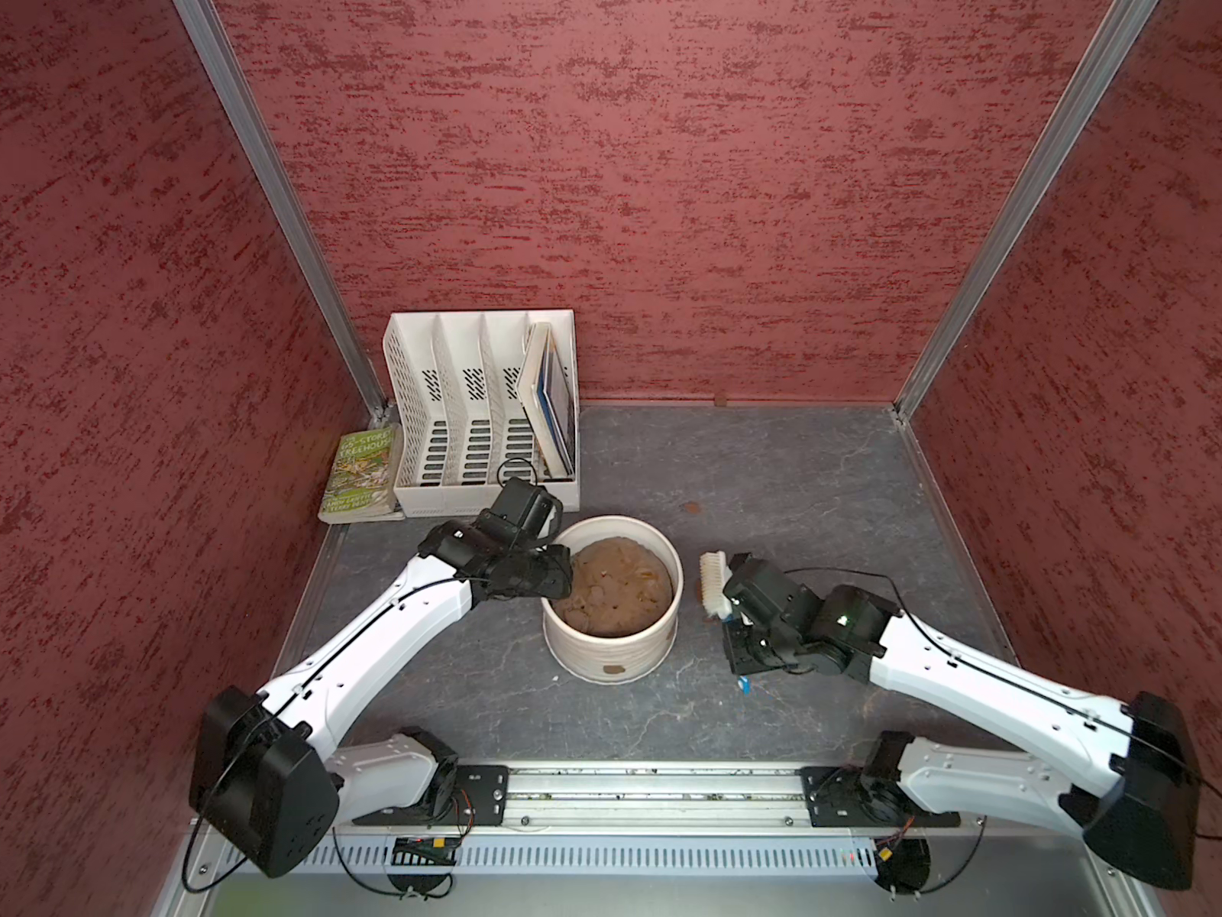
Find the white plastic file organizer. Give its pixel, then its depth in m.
(460, 430), 1.176 m
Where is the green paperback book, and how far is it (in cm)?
(362, 486), 103.7 cm
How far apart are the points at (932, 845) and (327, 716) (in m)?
0.772
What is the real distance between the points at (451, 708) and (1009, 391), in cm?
105.7
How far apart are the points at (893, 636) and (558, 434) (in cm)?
63.2
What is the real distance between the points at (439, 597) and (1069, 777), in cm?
54.7
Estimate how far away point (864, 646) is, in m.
0.515
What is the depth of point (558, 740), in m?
0.803
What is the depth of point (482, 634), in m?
0.909
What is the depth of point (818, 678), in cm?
86.1
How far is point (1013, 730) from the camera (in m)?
0.458
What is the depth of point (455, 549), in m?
0.554
